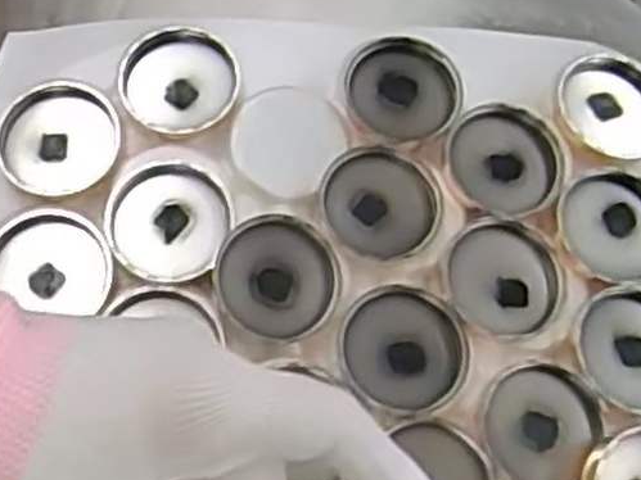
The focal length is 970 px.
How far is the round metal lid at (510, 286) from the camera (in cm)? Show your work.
Edge pixels: (448, 279), (559, 279)
Actual size ≈ 4.3 cm
Size in the image = 559 - 448 = 111 px
Depth = focal length × actual size / size in the image = 970 × 4.3 / 111 = 37.6 cm
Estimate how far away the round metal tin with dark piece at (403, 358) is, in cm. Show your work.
Edge pixels: (401, 288), (402, 413)
Actual size ≈ 4.7 cm
Size in the image = √((402 - 401)² + (413 - 288)²) = 125 px
Depth = focal length × actual size / size in the image = 970 × 4.7 / 125 = 36.5 cm
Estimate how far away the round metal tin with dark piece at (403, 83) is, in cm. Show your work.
Edge pixels: (346, 90), (461, 90)
Actual size ≈ 4.8 cm
Size in the image = 461 - 346 = 115 px
Depth = focal length × actual size / size in the image = 970 × 4.8 / 115 = 40.5 cm
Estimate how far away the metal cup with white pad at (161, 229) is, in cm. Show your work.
Edge pixels: (104, 222), (232, 222)
Actual size ≈ 5.0 cm
Size in the image = 232 - 104 = 128 px
Depth = focal length × actual size / size in the image = 970 × 5.0 / 128 = 37.9 cm
